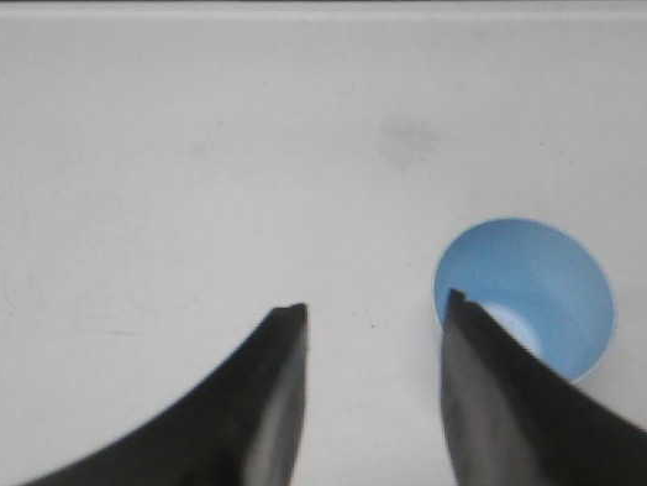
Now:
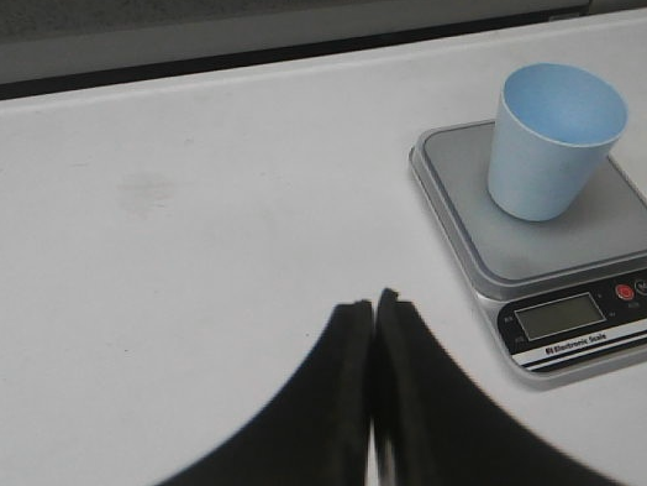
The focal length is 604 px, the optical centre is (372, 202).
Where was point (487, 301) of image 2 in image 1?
out of view
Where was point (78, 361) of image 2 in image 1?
[326, 326]
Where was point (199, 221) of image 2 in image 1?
[463, 189]
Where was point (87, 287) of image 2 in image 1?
[340, 241]
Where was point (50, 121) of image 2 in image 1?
[316, 35]
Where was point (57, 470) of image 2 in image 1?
hidden
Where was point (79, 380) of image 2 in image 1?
[326, 348]
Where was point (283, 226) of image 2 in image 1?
[559, 218]
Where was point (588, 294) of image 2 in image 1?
out of view
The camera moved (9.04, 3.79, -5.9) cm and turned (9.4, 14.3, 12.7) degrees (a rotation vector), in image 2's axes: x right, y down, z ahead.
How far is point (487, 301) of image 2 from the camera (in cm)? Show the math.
Match in image 1: out of view, so can't triangulate
Depth ≈ 38.7 cm
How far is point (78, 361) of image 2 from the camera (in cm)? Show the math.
Match in image 1: (326, 326)
Lens distortion: small
Without the rotation = (326, 326) rotated by (-9.4, -14.3, -12.7) degrees = (206, 468)
Disparity in x = 206 - 78 = 128 px
Pixels from centre = 206 - 372 = -166 px
Depth = (focal length * move right - pixels from centre * move ahead) / disparity = (604 * 9.04 - (-166) * (-5.9)) / 128 = (5460.16 - 979.4) / 128 = 4480.76 / 128 = 35.0 cm
